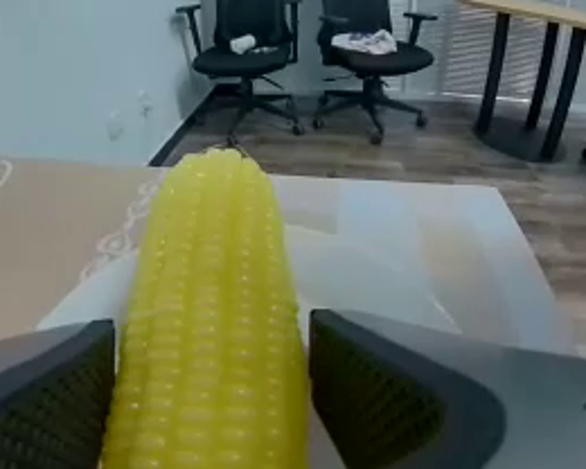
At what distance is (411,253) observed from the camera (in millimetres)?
180

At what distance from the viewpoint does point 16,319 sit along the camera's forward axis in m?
0.131

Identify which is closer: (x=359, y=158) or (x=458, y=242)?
(x=458, y=242)

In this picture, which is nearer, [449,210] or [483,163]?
[449,210]

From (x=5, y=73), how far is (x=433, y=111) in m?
2.065

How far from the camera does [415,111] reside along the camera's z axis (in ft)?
5.781

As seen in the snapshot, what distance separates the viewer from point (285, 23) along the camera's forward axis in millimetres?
1590

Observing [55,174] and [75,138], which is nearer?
[55,174]

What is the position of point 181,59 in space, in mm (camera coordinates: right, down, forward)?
(-522, -855, 1462)

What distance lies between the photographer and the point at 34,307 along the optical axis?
13.7cm

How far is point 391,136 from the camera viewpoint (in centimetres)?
169.3

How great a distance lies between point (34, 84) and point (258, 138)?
1104 mm

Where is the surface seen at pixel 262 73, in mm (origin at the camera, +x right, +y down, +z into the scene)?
(-113, -713, 1413)

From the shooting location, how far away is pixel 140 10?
1.050 metres

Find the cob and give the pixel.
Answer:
[206, 377]

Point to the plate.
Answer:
(348, 280)

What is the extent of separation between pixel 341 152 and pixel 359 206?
142.7 cm

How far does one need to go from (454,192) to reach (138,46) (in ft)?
4.334

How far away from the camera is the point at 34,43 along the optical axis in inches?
24.96
